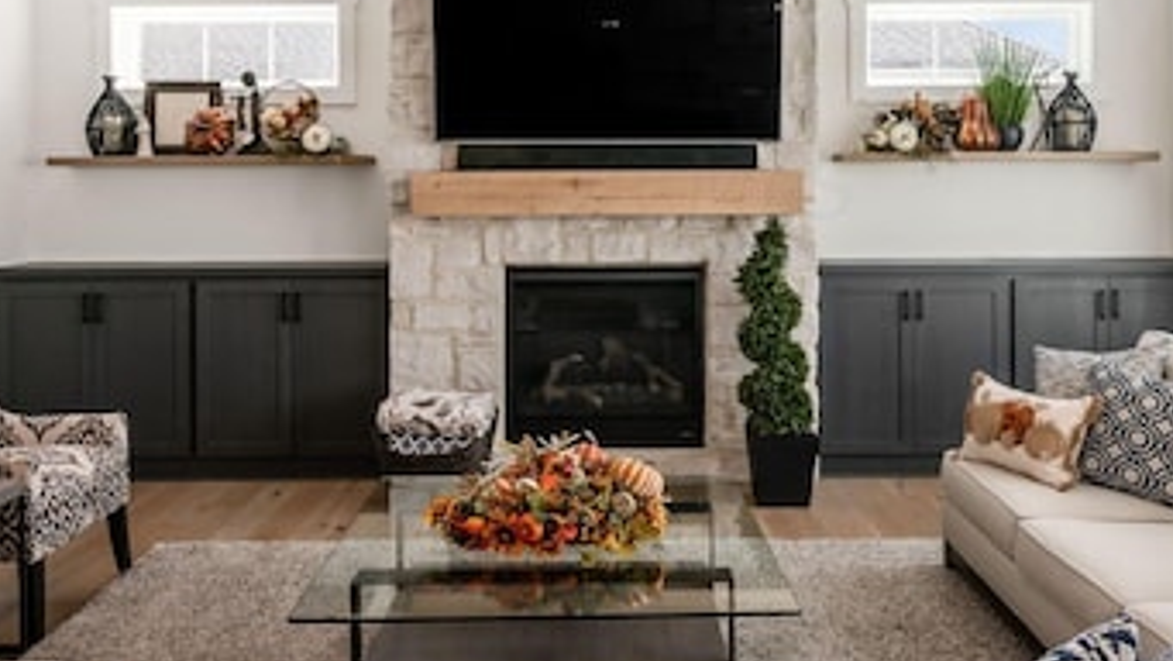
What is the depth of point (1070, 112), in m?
5.906
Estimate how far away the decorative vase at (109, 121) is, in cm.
584.8
